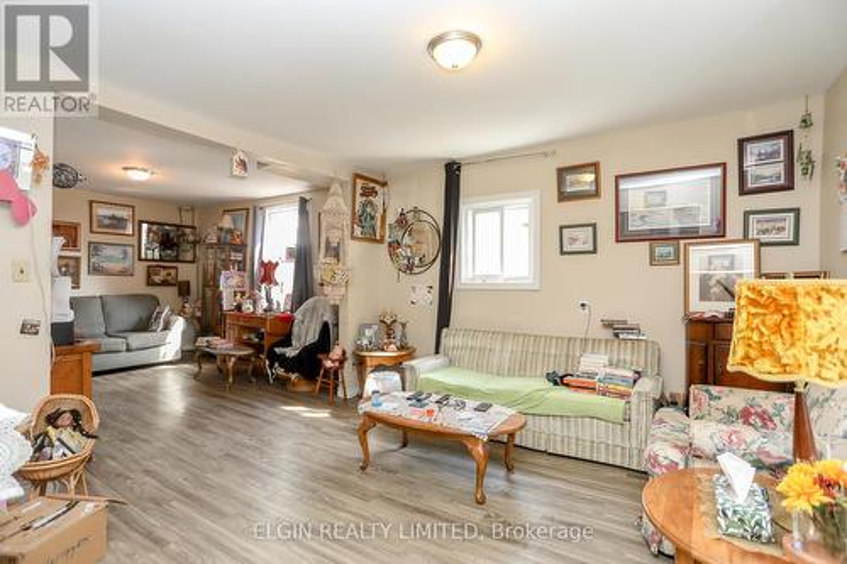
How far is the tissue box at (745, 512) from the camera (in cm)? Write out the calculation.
Edge pixels: (756, 482), (756, 542)
True span ≈ 16.5 cm
Apparent span = 542 − 482 = 60 px
Focal length ≈ 430 px
Distance from the camera = focal length × true span / apparent span = 430 × 16.5 / 60 = 118.2 cm
